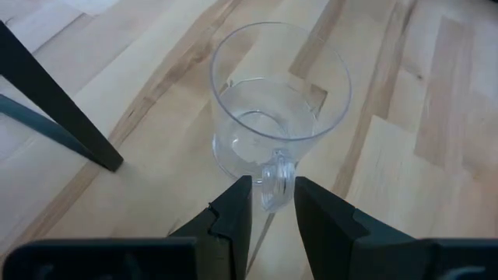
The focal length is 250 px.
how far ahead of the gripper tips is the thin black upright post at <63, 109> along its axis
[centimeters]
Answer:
0.6 centimeters
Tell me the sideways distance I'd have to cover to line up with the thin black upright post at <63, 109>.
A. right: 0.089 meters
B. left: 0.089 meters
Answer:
B
